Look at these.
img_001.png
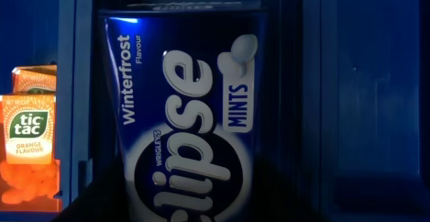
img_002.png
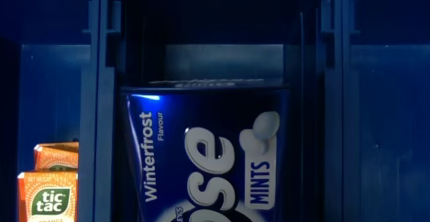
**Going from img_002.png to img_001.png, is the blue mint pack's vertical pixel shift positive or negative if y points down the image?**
negative

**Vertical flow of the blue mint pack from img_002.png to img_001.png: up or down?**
up

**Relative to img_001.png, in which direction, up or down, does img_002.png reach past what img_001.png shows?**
up

